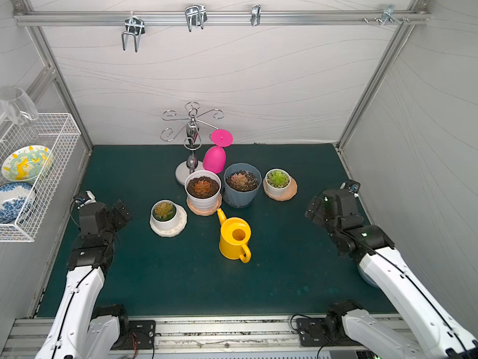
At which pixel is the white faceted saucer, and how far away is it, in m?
(182, 222), 0.981 m
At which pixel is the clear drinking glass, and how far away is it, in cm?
(17, 107), 71.6 cm
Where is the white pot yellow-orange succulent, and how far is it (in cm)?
(165, 213), 92.1 cm
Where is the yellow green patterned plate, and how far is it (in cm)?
(28, 163), 72.4 cm
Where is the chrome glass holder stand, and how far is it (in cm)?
(193, 141), 95.2 cm
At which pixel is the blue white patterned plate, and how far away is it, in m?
(5, 203), 0.639 m
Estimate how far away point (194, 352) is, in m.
0.728
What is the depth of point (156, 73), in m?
0.997
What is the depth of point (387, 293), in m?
0.494
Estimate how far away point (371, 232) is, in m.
0.552
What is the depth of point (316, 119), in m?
1.171
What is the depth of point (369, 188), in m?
1.096
